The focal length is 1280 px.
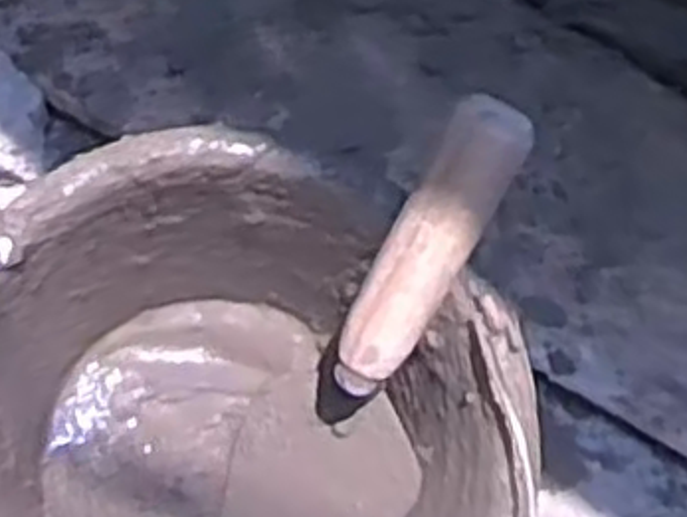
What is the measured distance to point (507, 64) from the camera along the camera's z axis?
0.715 meters

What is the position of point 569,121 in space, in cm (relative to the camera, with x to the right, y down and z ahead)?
(12.1, -7.3, 69.9)

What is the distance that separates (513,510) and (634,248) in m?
0.222

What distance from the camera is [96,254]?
56.5cm

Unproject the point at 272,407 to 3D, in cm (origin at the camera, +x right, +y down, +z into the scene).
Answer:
(-3.4, 7.1, 60.6)

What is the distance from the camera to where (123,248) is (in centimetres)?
57.1

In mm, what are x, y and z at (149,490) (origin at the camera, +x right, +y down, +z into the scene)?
(-96, 115, 622)

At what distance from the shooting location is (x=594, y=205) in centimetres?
69.5

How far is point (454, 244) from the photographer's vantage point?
0.504m

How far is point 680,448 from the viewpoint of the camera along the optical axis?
665mm

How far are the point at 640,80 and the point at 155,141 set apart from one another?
1.060ft

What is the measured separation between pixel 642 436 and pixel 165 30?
0.340 m

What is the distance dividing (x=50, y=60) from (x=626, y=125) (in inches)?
12.37

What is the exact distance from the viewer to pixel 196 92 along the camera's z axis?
27.63 inches

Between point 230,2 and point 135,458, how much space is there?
259 millimetres

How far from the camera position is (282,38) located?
0.716 metres

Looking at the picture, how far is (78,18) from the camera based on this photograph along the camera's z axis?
2.316 ft
